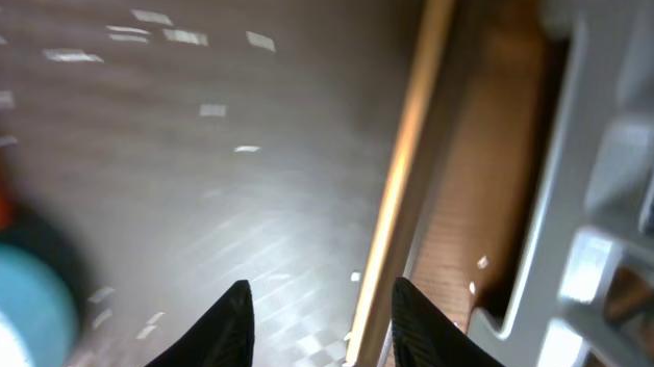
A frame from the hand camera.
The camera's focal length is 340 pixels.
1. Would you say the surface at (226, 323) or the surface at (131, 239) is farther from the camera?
The surface at (131, 239)
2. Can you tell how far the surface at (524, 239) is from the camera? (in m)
Approx. 0.189 metres
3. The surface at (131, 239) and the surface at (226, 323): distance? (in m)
Approx. 0.158 metres
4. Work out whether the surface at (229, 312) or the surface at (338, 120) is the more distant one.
The surface at (338, 120)
